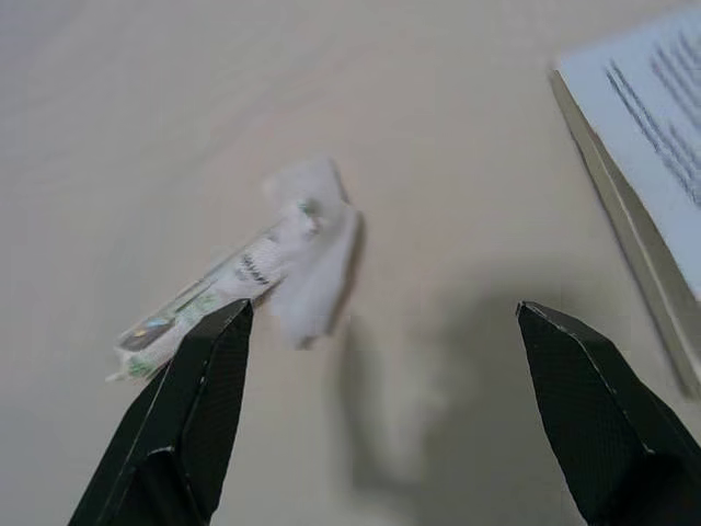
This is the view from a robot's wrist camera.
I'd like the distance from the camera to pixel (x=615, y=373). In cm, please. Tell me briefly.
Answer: From the lens, pixel (x=615, y=373) is about 7.6 cm away.
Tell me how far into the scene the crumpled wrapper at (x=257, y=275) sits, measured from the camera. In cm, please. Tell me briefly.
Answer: Measured from the camera, the crumpled wrapper at (x=257, y=275) is 18.1 cm away.
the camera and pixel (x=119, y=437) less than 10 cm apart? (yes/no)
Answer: Yes.
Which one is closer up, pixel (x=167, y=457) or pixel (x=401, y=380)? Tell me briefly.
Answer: Pixel (x=167, y=457) and pixel (x=401, y=380) differ in depth, and the closer of them is pixel (x=167, y=457).
